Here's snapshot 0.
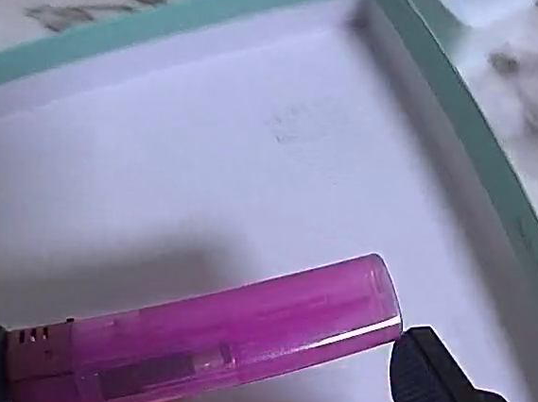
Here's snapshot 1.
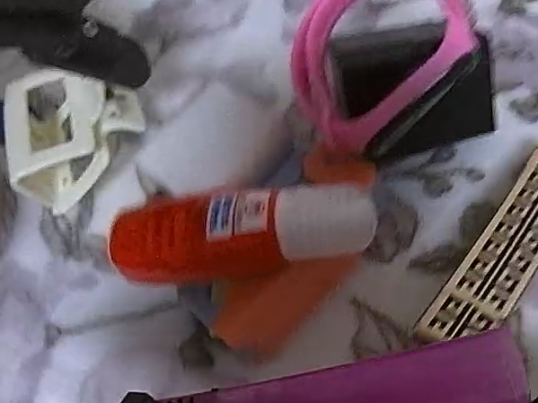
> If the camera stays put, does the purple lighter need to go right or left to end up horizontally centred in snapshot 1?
left
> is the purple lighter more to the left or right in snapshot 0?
left
